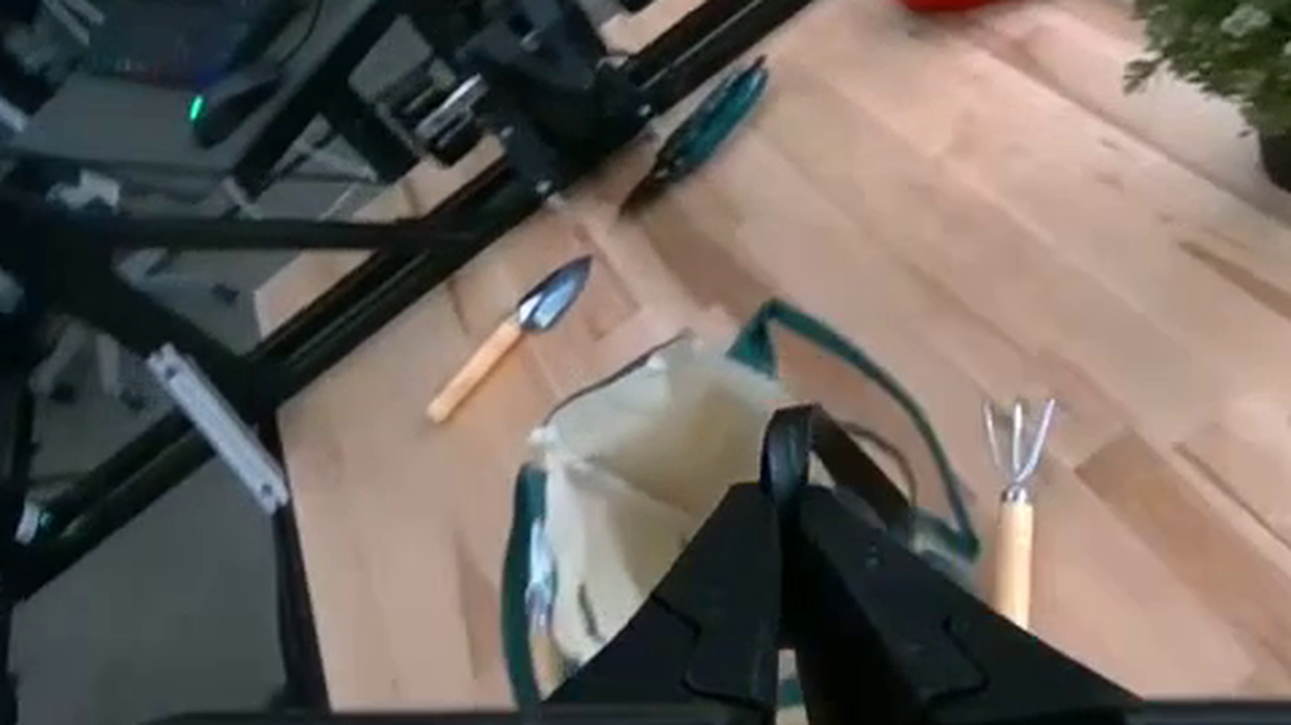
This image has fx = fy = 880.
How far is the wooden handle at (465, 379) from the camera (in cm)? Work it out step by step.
Actual span ≈ 9.9 cm
Edges: (430, 419), (517, 324)
Span in the image = √((517 − 430)² + (419 − 324)²) = 129 px
Distance = focal length × actual span / span in the image = 880 × 9.9 / 129 = 67.5 cm
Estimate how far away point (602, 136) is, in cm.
75.4
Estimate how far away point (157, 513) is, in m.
0.784
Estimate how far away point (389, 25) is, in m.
1.071
